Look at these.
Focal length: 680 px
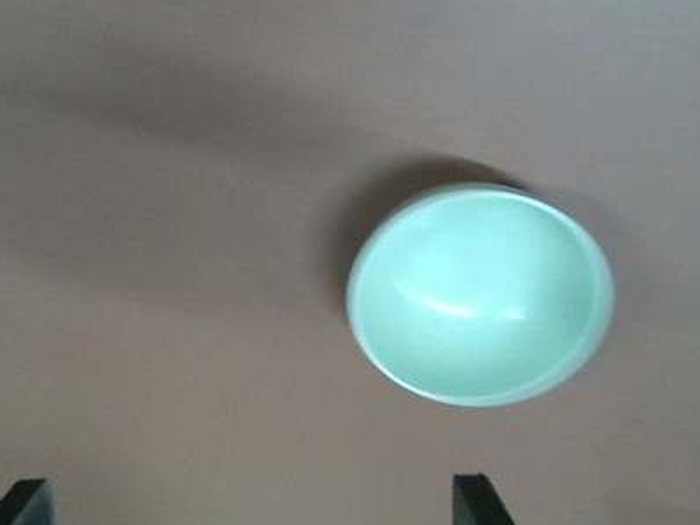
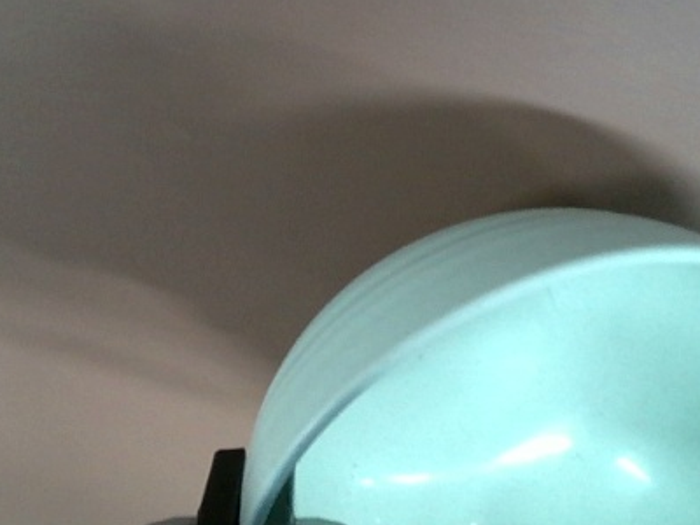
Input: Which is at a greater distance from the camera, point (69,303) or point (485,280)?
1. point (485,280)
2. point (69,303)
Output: 2. point (69,303)
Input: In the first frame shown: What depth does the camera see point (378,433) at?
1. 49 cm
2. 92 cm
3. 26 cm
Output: 1. 49 cm
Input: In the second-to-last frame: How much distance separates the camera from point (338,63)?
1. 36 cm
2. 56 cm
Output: 1. 36 cm
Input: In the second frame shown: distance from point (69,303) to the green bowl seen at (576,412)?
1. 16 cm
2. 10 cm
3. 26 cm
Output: 1. 16 cm
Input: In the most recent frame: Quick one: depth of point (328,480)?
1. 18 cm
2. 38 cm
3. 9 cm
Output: 1. 18 cm
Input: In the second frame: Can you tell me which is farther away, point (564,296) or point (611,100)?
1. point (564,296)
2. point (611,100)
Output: 1. point (564,296)
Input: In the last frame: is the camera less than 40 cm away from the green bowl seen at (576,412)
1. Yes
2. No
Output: 1. Yes
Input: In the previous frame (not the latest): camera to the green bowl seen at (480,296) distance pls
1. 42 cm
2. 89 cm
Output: 1. 42 cm
